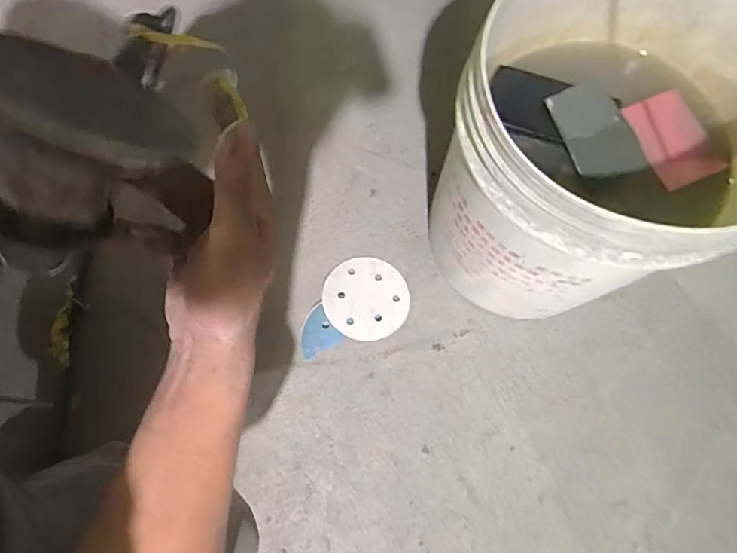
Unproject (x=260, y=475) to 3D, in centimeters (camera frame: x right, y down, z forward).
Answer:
(-14.0, 25.6, 63.0)

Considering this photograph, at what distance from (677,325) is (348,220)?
470mm

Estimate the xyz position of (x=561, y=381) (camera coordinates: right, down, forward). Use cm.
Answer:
(25.5, 14.0, 68.7)

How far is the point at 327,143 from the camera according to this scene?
2.506 ft

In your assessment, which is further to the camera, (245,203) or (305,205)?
(305,205)

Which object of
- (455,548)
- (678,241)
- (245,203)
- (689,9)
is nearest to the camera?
(245,203)

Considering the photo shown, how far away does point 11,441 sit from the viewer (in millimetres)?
611

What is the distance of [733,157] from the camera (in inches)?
21.16

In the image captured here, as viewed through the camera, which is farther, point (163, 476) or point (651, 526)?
point (651, 526)

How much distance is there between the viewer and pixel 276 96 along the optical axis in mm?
768

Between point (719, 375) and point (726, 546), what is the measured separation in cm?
20.5

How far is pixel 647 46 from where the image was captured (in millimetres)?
569

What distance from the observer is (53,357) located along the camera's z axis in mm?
627

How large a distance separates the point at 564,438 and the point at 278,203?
0.50 m

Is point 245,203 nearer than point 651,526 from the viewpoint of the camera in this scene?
Yes

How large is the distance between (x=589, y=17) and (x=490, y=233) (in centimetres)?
25.6

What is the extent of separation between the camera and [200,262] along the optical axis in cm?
25.0

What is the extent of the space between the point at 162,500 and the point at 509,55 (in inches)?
20.94

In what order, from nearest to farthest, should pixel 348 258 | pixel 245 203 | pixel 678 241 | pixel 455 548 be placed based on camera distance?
1. pixel 245 203
2. pixel 678 241
3. pixel 455 548
4. pixel 348 258

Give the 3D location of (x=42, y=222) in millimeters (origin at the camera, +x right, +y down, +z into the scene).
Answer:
(-167, -28, 241)

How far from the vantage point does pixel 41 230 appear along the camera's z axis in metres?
0.24

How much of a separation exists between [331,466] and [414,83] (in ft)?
1.94

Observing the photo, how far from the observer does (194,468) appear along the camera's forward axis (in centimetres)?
26.5
